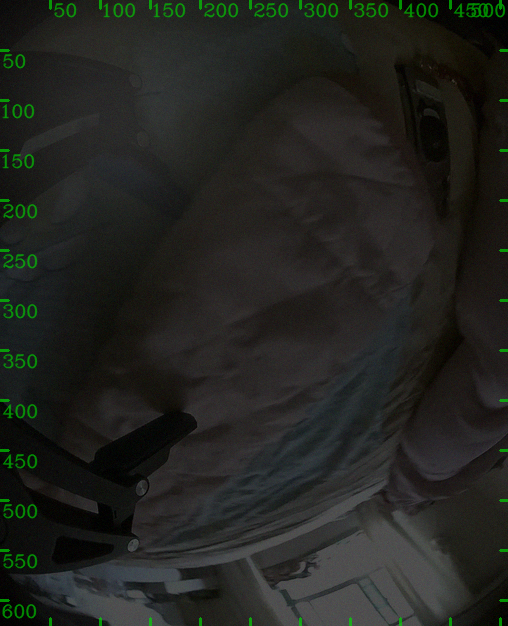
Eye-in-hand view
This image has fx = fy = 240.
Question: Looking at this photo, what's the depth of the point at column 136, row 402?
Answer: 0.108 metres

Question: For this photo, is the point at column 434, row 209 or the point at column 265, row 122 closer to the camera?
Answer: the point at column 265, row 122

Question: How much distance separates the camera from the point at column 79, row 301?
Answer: 0.104 metres

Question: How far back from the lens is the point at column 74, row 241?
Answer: 0.089 metres

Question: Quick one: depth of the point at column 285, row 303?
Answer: 0.116 metres

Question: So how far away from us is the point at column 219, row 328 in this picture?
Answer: 0.107 metres

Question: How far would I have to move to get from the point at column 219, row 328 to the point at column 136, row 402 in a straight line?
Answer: 0.061 metres

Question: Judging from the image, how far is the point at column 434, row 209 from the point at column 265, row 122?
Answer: 0.208 metres

